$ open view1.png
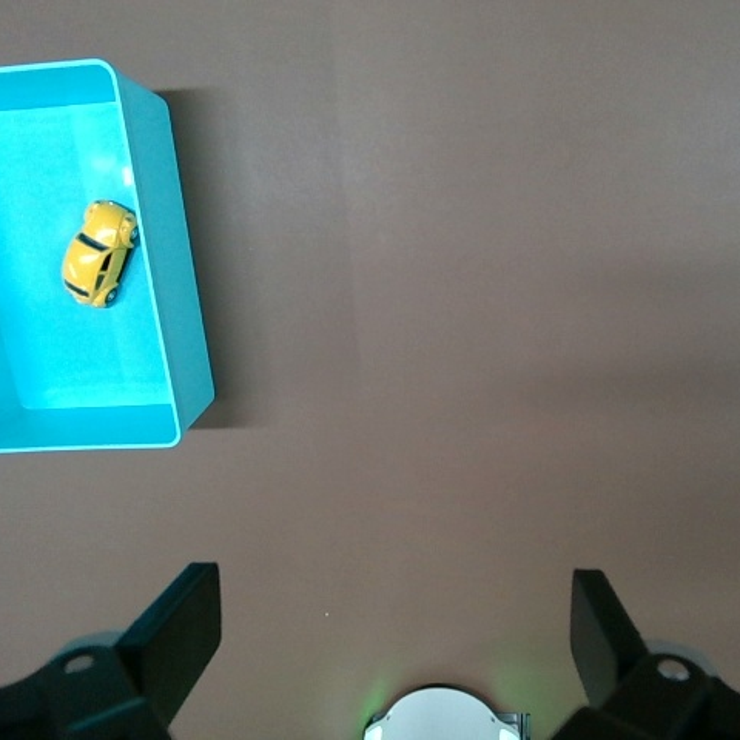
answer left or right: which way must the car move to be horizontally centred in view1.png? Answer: Right.
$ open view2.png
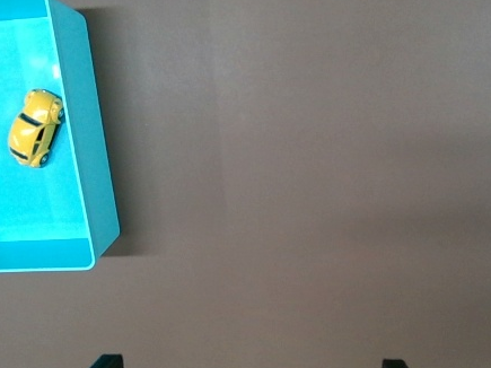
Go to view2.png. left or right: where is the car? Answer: Left.
